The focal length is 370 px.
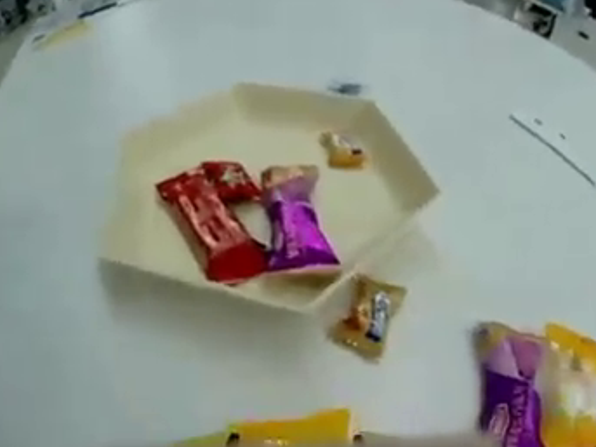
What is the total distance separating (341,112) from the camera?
0.928 ft

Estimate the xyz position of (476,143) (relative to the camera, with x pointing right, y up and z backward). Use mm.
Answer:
(162, 78, -305)

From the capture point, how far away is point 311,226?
0.648ft

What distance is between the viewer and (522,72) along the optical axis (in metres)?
0.473

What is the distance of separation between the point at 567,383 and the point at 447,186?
16.3cm

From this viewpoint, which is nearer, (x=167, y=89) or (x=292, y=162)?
(x=292, y=162)

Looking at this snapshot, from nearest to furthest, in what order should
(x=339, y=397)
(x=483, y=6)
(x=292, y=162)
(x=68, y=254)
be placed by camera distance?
1. (x=339, y=397)
2. (x=68, y=254)
3. (x=292, y=162)
4. (x=483, y=6)

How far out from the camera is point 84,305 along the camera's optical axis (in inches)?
7.37

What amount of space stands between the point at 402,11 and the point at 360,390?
0.751 m

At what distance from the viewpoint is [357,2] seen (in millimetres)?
691

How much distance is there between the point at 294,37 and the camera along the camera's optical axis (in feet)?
1.595

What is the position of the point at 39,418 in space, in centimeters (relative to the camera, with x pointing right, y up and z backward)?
(-13.8, -9.6, -13.8)

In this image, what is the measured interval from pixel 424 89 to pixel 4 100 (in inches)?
24.29

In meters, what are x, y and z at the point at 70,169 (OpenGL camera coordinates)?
(-0.199, 0.054, -0.280)

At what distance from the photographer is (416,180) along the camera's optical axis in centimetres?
22.3

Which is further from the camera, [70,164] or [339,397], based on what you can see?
[70,164]

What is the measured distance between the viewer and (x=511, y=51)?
55.0 cm

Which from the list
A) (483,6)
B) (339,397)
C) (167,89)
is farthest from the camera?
(483,6)

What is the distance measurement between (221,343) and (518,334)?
0.509 ft

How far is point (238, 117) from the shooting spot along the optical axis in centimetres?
29.9

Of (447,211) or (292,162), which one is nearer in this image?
(447,211)

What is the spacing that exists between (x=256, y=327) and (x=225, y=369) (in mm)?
27

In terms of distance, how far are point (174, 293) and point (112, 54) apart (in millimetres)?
485
